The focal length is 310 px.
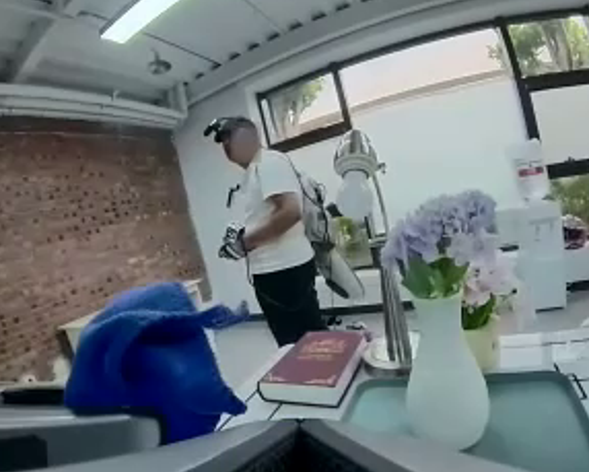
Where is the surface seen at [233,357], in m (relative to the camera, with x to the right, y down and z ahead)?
(-0.560, 1.093, 2.660)

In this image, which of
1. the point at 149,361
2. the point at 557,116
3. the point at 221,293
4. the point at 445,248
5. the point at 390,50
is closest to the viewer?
the point at 149,361

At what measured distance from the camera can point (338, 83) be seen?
303.8cm

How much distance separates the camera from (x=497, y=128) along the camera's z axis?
8.164ft

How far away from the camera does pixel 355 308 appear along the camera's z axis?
9.832ft

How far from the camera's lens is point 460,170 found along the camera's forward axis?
8.808ft

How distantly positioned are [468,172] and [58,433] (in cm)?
315.3

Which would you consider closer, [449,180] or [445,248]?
[445,248]

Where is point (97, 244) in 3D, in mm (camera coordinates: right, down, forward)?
(-1836, 44, 2663)

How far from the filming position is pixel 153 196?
10.918 ft

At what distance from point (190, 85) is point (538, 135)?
11.880 feet

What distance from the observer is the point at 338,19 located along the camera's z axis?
2611 millimetres

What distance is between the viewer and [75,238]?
8.135 feet

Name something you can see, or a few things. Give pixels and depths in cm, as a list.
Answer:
- vase [447,357]: 30.7 cm

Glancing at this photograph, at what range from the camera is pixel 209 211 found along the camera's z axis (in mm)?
3642

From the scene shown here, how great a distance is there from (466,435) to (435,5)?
3.191m

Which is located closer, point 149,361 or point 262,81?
point 149,361

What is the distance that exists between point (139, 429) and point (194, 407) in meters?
0.028
